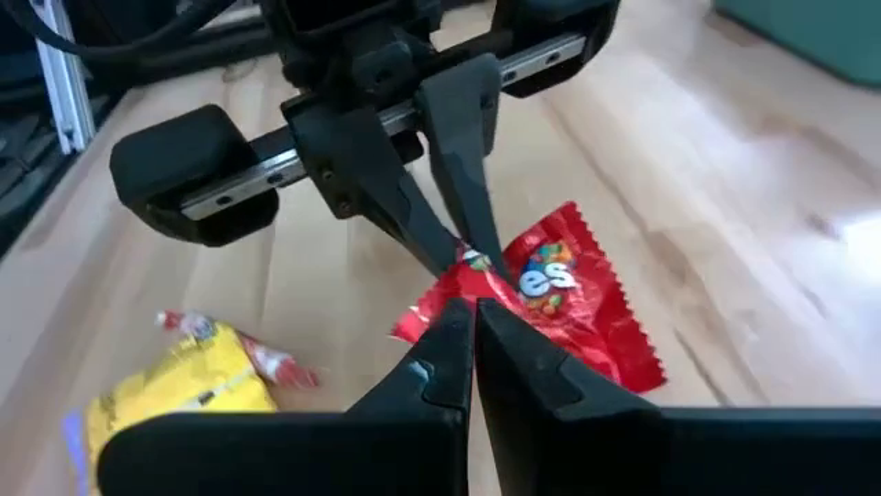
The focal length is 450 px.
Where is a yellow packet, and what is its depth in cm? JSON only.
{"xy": [203, 379], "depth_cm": 18.0}
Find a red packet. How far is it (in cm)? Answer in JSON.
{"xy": [567, 298], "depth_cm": 14.3}
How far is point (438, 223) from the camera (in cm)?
14.7
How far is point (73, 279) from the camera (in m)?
0.262
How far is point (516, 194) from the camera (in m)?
0.245
